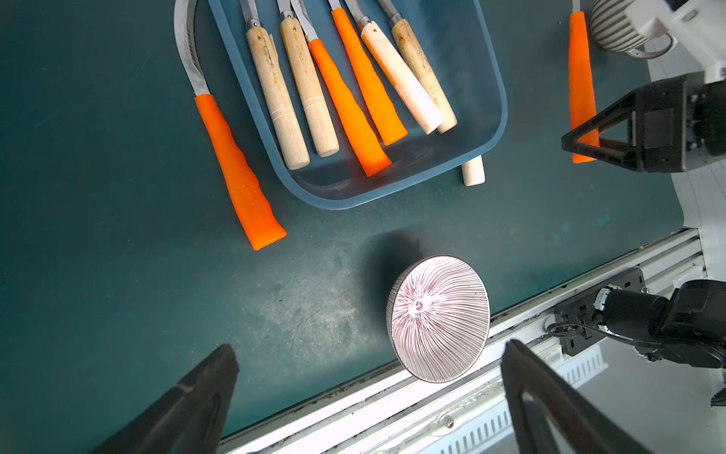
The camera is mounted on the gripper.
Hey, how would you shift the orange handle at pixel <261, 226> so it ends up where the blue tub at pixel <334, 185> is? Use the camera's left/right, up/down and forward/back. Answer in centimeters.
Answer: right: 6.4 cm, up: 4.0 cm and forward: 3.4 cm
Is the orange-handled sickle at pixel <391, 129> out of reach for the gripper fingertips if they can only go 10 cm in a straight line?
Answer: yes
